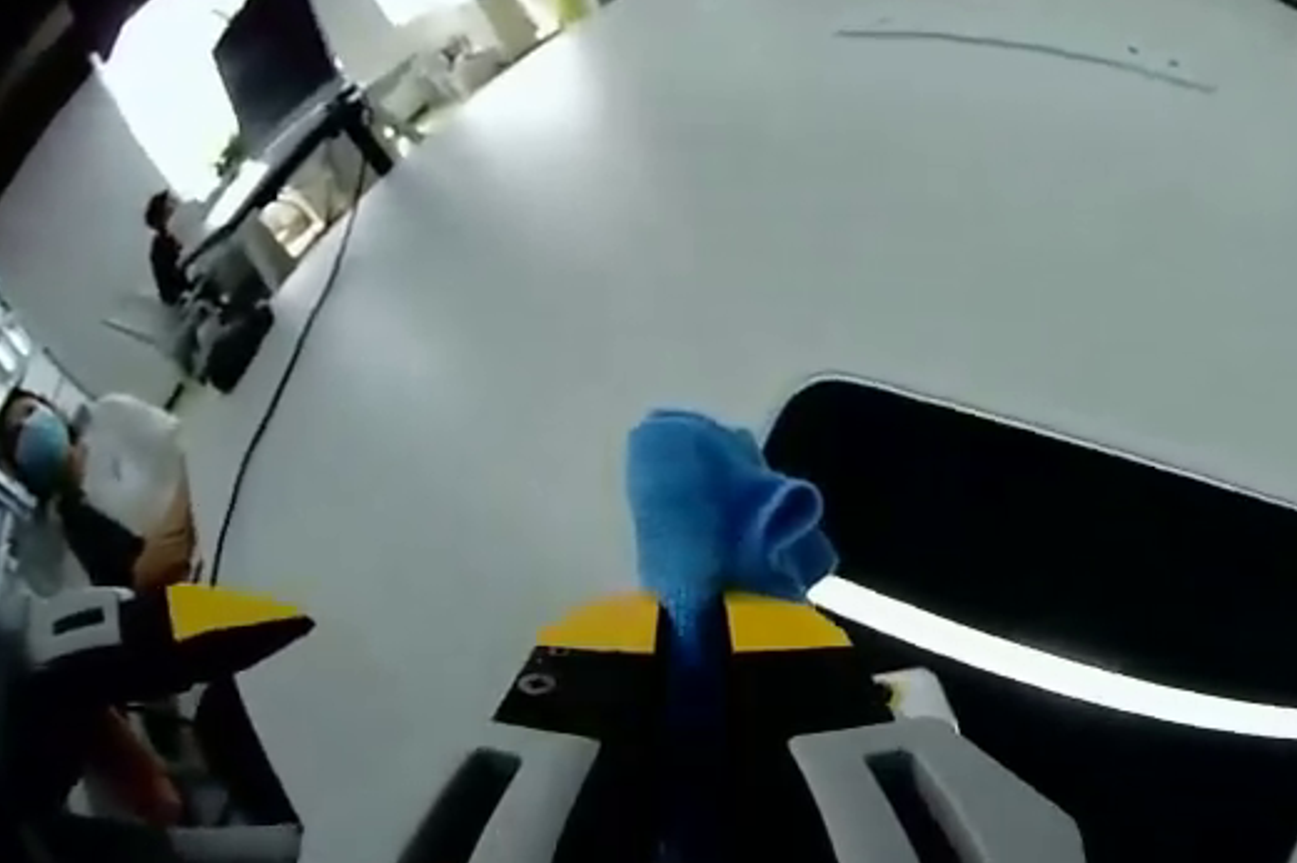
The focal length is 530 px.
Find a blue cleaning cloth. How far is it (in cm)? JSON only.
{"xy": [727, 522], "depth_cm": 11.1}
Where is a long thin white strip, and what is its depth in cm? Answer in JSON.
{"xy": [916, 627], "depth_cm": 10.9}
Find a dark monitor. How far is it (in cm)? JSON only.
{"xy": [273, 58], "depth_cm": 49.6}
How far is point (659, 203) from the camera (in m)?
0.266
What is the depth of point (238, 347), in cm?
37.7
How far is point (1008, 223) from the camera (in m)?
0.178
